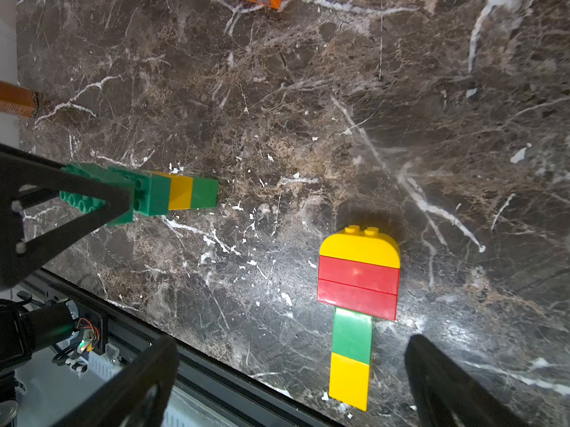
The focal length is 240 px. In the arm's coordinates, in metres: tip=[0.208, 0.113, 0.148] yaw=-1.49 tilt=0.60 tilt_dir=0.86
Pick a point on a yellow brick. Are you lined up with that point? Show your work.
Yellow brick: pixel (348, 389)
Spot straight below the gripper: (351, 274)
Offset right in the picture ≈ -0.001 m
Offset up in the picture ≈ -0.092 m
Picture right, in the arm's axes = (cos(yaw), sin(yaw)) = (cos(-1.49), sin(-1.49)) = (0.081, -0.997)
Picture up, in the arm's axes = (-sin(yaw), cos(yaw)) = (0.997, 0.081)
Move = offset right × picture right + offset up × picture up = -0.001 × (0.081, -0.997) + (-0.092) × (0.997, 0.081) = (-0.092, -0.006) m
Target = tip + move = (0.208, 0.113) + (-0.092, -0.006) = (0.116, 0.107) m
Distance to move = √((-0.092)² + (-0.006)²) = 0.092 m
Lined up (within 0.02 m)? 0.092 ≥ 0.02, so no
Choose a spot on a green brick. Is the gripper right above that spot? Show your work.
Green brick: pixel (353, 325)
Spot straight below the gripper: (351, 274)
Offset right in the picture ≈ 0.002 m
Offset up in the picture ≈ -0.039 m
Picture right, in the arm's axes = (cos(yaw), sin(yaw)) = (cos(-1.49), sin(-1.49)) = (0.081, -0.997)
Picture up, in the arm's axes = (-sin(yaw), cos(yaw)) = (0.997, 0.081)
Move = offset right × picture right + offset up × picture up = 0.002 × (0.081, -0.997) + (-0.039) × (0.997, 0.081) = (-0.039, -0.005) m
Target = tip + move = (0.208, 0.113) + (-0.039, -0.005) = (0.169, 0.108) m
Distance to move = √((-0.039)² + (-0.005)²) = 0.039 m
Lined up (within 0.02 m)? 0.039 ≥ 0.02, so no
